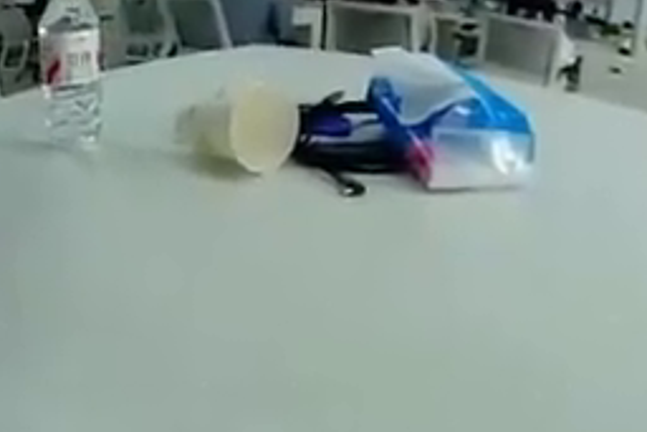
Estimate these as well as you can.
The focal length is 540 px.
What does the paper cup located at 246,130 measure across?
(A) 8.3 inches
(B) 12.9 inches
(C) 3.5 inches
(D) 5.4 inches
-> (C) 3.5 inches
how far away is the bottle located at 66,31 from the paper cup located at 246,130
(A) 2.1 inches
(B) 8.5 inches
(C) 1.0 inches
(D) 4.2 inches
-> (B) 8.5 inches
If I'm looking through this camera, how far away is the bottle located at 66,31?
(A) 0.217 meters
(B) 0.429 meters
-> (B) 0.429 meters
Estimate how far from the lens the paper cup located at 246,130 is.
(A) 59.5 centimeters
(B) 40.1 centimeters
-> (B) 40.1 centimeters
